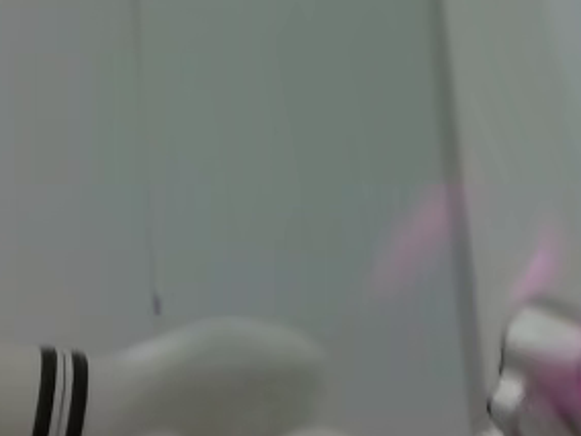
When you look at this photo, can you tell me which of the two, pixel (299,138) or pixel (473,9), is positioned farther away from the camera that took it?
pixel (299,138)
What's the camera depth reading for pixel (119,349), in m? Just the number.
1.42
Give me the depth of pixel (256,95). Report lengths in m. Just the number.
1.45
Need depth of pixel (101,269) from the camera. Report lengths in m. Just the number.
1.42
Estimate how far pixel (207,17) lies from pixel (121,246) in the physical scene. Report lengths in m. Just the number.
0.28
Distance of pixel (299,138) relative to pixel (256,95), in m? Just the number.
0.07
